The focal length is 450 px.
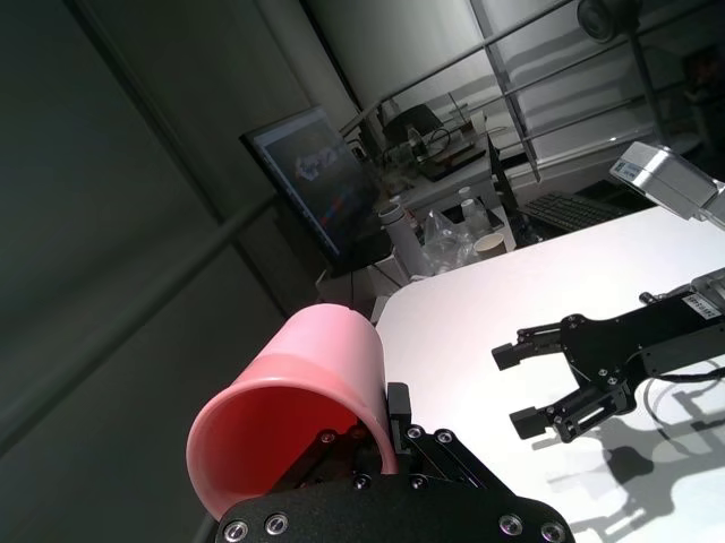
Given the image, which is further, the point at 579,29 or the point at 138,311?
the point at 579,29

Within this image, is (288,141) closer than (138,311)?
No

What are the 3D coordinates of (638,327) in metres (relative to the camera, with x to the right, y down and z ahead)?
(0.193, 0.039, 0.304)

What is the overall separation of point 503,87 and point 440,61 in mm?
446

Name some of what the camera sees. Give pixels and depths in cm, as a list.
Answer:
- white table (544,293): 60.2 cm

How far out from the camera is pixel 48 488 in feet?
2.327

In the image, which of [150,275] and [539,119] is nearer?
[150,275]

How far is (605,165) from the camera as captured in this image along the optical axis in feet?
9.103

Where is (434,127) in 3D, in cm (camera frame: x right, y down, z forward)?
(50.6, -96.2, 296.7)

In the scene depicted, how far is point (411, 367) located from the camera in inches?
24.40

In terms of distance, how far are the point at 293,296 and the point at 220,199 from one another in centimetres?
41.8

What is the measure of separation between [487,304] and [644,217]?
0.255 metres

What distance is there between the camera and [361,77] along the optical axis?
3.106 meters

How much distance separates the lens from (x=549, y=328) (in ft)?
1.179

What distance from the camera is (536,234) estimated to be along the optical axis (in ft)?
4.219

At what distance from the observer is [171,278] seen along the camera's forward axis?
2.710 feet

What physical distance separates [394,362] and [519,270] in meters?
0.240

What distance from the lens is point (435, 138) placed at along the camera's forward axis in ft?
7.710
